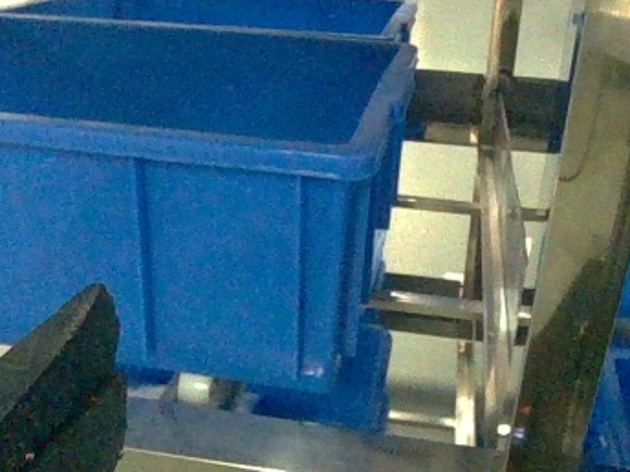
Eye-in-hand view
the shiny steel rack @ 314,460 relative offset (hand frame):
Left: 3.6cm, down: 31.7cm, forward: 21.0cm.
